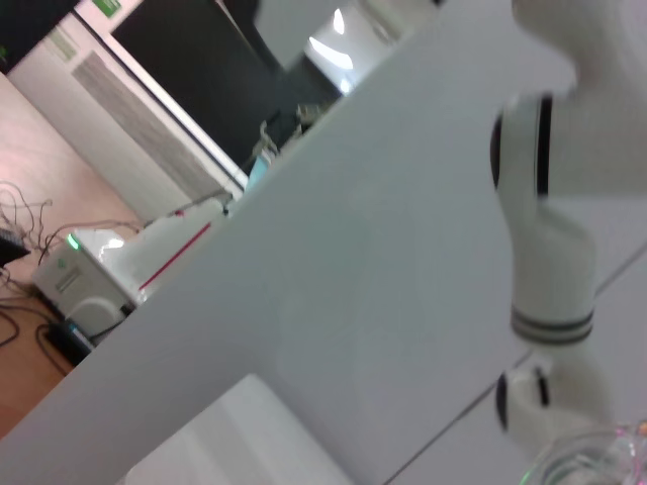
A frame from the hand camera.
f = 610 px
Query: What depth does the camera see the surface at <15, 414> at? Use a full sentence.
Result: The estimated depth of the surface at <15, 414> from the camera is 1.01 meters.
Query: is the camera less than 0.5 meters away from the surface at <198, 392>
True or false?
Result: False
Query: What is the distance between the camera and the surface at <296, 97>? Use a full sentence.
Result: From the lens, the surface at <296, 97> is about 2.79 meters away.
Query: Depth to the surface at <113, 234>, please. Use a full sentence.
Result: The image puts the surface at <113, 234> at a depth of 1.48 meters.
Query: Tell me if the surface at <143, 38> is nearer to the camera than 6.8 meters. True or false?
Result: True
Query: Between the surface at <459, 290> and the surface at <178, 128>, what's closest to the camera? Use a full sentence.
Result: Between the surface at <459, 290> and the surface at <178, 128>, the one that comes first in depth is the surface at <459, 290>.
